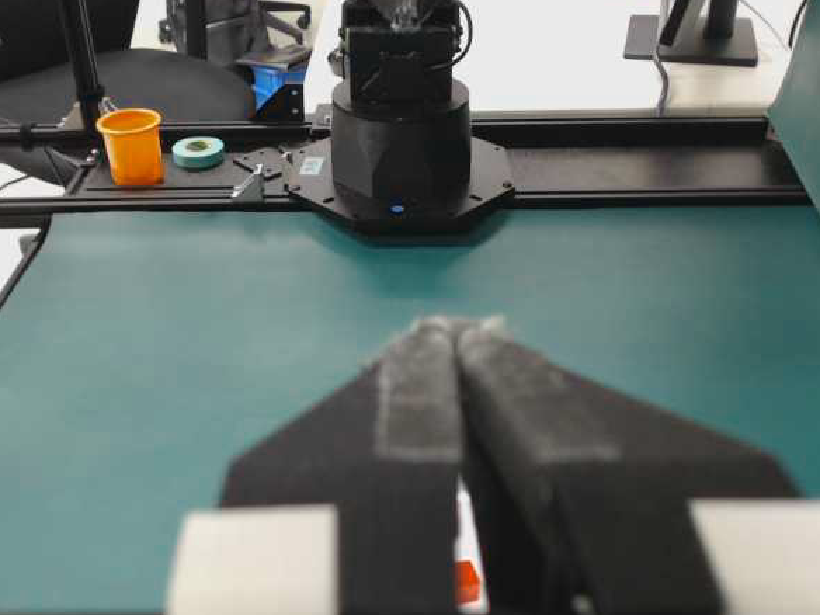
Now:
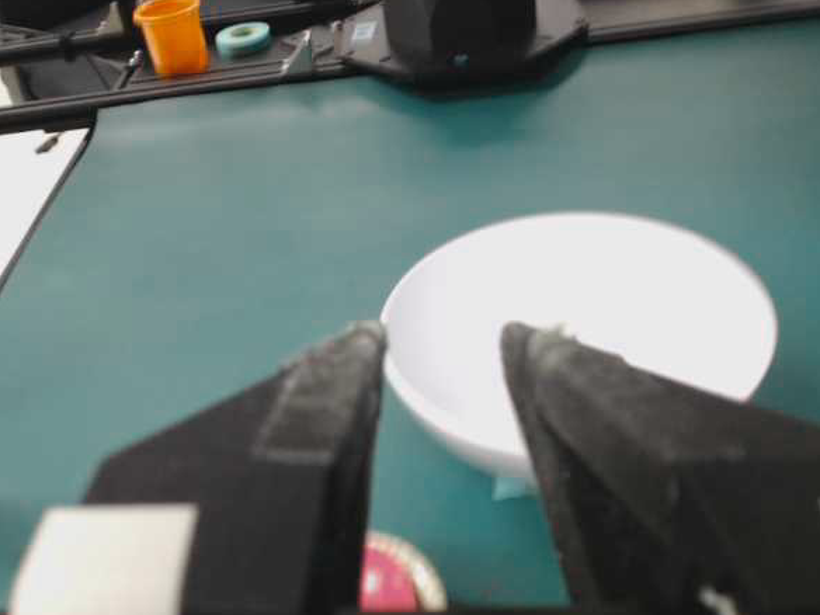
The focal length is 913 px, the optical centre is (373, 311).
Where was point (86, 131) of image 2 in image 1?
[38, 231]
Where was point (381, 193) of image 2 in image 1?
[313, 338]
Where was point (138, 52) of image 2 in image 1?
[95, 152]
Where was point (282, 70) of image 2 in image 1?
[233, 197]
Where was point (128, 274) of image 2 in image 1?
[69, 397]
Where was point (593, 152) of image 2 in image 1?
[507, 319]
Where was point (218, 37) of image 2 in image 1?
[174, 148]
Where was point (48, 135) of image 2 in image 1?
[0, 230]
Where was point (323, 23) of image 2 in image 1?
[275, 145]
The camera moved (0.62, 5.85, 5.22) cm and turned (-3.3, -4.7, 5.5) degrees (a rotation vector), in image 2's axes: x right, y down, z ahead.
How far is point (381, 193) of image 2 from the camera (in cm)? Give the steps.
In image 1: (313, 338)
Lens distortion: small
With the camera's turn undone = (313, 338) rotated by (3.3, 4.7, -5.5) degrees = (388, 287)
Shift in y = 287 - 193 = 94 px
Pixels from centre = 287 - 311 = -24 px
Depth = (focal length * move down - pixels from centre * move ahead) / shift = (913 * 5.85 - (-24) * 5.22) / 94 = (5341.05 - (-125.28)) / 94 = 5466.33 / 94 = 58.2 cm
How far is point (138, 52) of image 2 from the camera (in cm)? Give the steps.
In image 1: (95, 152)
Lens distortion: small
With the camera's turn undone = (95, 152) rotated by (3.3, 4.7, -5.5) degrees = (156, 125)
Shift in y = 125 - 52 = 73 px
Pixels from centre = 125 - 311 = -186 px
Depth = (focal length * move down - pixels from centre * move ahead) / shift = (913 * 5.85 - (-186) * 5.22) / 73 = (5341.05 - (-970.92)) / 73 = 6311.97 / 73 = 86.5 cm
